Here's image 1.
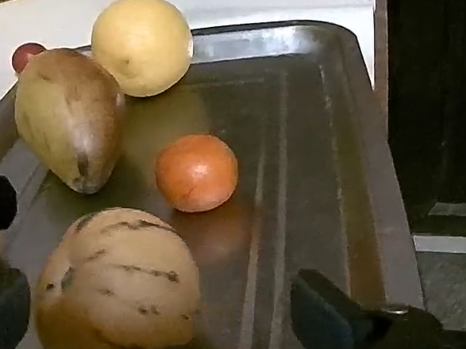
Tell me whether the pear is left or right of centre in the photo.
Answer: Left
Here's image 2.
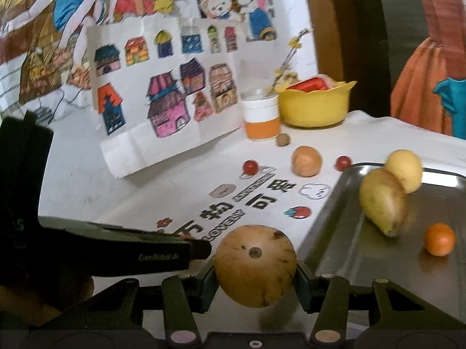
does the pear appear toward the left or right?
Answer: Right
